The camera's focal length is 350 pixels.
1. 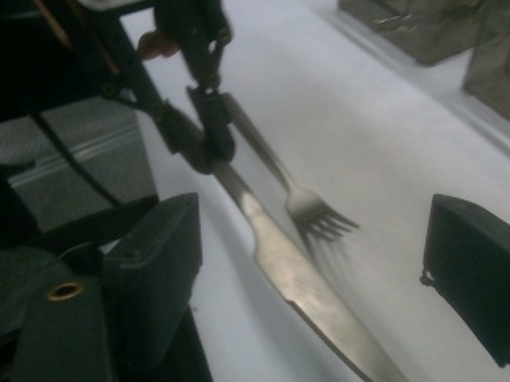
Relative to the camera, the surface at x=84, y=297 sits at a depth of 6.4 cm.
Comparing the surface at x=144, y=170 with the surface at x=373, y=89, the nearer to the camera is the surface at x=373, y=89.
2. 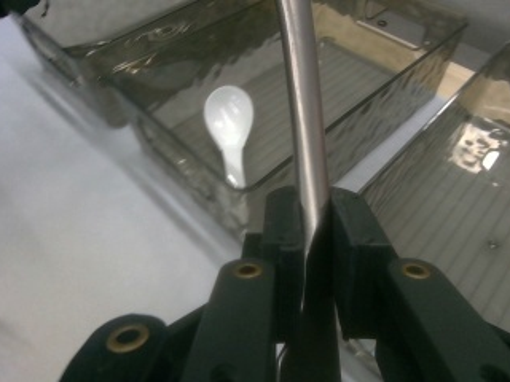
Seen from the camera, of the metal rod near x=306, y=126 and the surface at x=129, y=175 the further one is the surface at x=129, y=175.
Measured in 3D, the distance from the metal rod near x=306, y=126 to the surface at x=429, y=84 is 27.3 cm.
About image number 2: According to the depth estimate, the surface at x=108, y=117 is 32.3 cm from the camera.
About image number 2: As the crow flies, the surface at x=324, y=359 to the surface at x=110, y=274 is 20.3 cm.
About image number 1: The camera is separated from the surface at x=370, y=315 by 17.3 cm.
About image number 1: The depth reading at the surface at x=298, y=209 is 22.1 cm.
